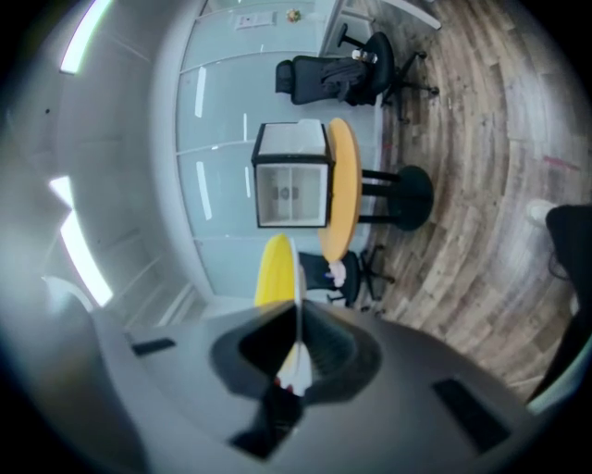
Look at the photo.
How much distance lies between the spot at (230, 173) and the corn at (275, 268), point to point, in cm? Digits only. 153.6
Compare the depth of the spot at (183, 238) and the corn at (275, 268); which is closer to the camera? corn at (275, 268)
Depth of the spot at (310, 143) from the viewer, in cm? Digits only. 68.8
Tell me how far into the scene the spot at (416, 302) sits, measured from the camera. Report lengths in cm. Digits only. 86.3
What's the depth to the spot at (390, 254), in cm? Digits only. 124.3
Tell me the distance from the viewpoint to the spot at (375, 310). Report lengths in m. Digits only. 1.442
